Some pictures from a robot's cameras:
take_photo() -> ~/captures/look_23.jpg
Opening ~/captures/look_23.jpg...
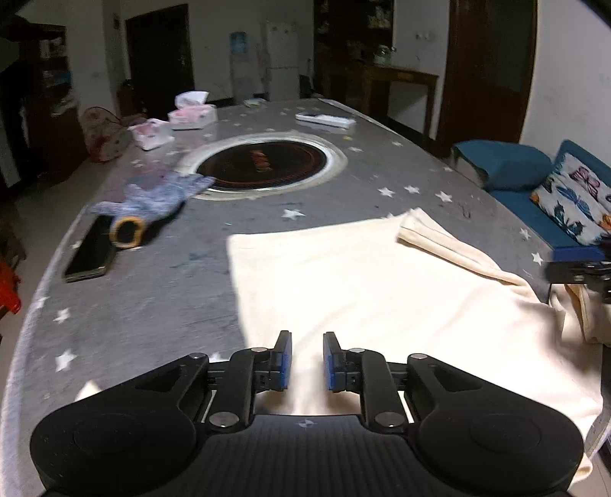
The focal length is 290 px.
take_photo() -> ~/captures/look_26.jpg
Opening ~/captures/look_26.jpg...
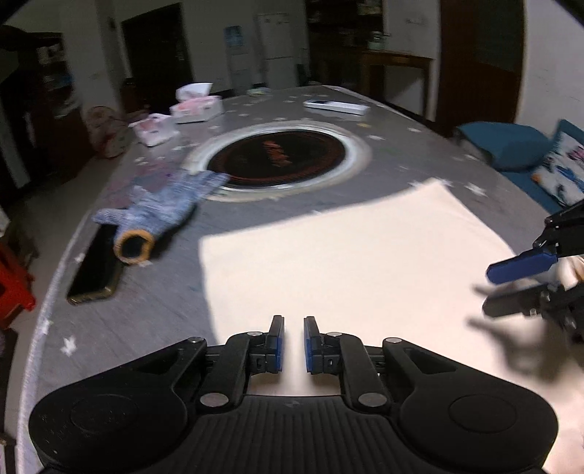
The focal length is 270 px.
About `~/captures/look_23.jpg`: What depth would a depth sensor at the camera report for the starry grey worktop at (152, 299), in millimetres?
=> Close to 244 mm.
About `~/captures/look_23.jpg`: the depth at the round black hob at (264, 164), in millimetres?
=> About 471 mm.
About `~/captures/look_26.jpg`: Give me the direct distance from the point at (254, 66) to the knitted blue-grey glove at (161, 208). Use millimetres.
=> The distance is about 4662 mm.
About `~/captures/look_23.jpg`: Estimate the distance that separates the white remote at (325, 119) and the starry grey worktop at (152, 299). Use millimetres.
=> About 597 mm apart.
